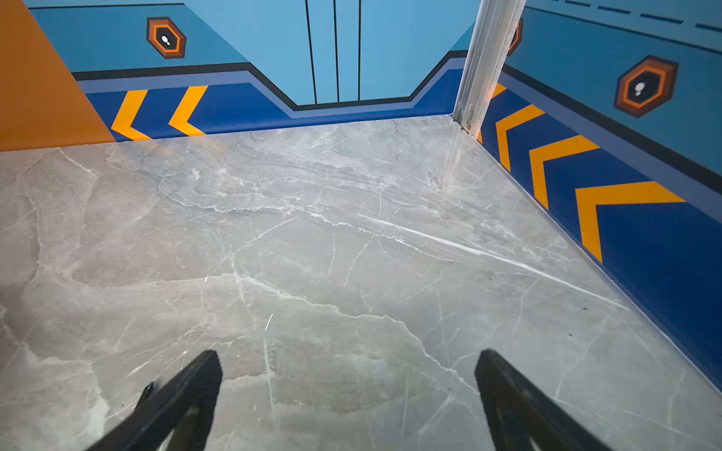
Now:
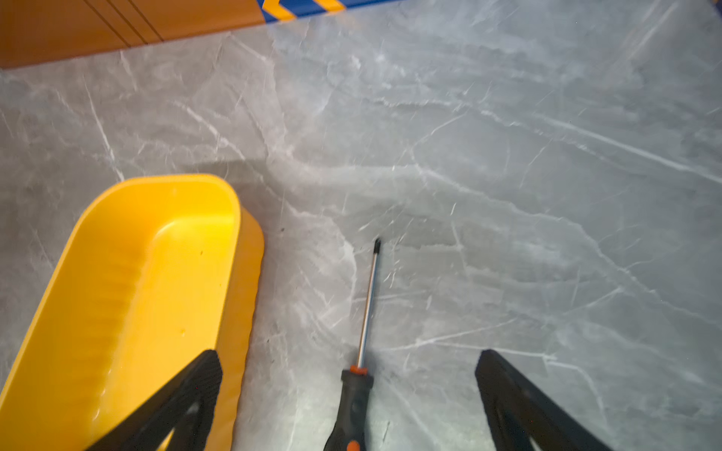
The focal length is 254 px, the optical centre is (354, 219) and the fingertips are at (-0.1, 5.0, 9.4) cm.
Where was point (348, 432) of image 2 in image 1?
out of view
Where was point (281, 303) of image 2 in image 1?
out of view
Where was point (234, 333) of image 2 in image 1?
out of view
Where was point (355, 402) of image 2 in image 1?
out of view
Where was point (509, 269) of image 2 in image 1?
[329, 397]
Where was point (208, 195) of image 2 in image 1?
out of view
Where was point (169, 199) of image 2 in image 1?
out of view
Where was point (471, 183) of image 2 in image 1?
[293, 287]
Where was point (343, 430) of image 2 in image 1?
out of view
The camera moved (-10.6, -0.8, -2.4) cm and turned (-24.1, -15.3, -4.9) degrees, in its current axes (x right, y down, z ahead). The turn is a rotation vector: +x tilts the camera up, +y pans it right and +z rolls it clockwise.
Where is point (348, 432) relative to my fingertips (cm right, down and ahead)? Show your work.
Same point in image 1: out of view, so can't triangulate
Depth by eye ≈ 17.4 cm
Right of the camera ≈ -0.4 cm
Down from the camera ≈ 13.8 cm
From the fingertips = (right, down, depth) - fingertips = (-0.4, 13.8, 17.4) - (-0.1, 5.0, 9.4) = (-0.3, 8.8, 8.0) cm
Between the fingers? no
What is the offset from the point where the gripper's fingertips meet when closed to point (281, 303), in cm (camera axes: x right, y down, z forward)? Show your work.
Same point in image 1: out of view, so can't triangulate
Depth by eye ≈ 23.5 cm
Right of the camera ≈ -6.7 cm
Down from the camera ≈ 7.3 cm
From the fingertips = (right, down, depth) - fingertips = (-6.7, 7.3, 23.5) - (-0.1, 5.0, 9.4) = (-6.6, 2.3, 14.1) cm
Between the fingers? no
